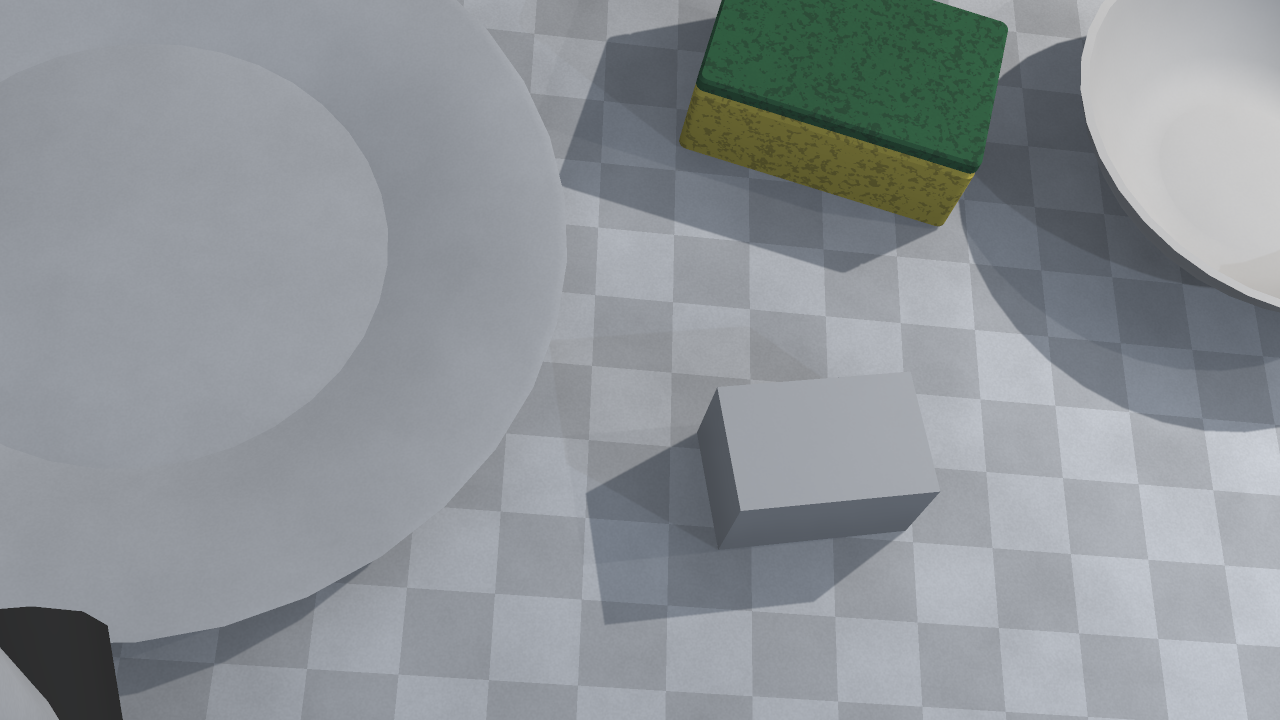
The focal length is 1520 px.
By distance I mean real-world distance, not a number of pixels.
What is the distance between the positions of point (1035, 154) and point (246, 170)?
0.867ft

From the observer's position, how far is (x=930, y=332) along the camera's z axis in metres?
0.487

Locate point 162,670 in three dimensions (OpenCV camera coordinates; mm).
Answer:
(-128, 83, 407)

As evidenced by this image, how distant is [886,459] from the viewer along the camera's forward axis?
1.406 feet

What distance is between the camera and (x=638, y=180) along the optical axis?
0.497m

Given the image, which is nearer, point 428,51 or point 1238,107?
point 428,51

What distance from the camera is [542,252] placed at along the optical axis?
46.0 cm

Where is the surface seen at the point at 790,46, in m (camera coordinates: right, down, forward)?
(0.048, -0.099, 0.480)

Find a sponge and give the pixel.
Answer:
(851,97)

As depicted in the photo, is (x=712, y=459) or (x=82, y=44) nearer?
(x=712, y=459)

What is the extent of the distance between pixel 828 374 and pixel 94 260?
0.738ft

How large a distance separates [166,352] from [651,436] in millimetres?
144

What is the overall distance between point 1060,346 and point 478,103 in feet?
0.666

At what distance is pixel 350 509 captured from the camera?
1.375ft

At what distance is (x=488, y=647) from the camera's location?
423 millimetres

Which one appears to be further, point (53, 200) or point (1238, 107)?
point (1238, 107)

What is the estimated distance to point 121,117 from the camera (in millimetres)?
475

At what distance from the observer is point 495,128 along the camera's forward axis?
479mm
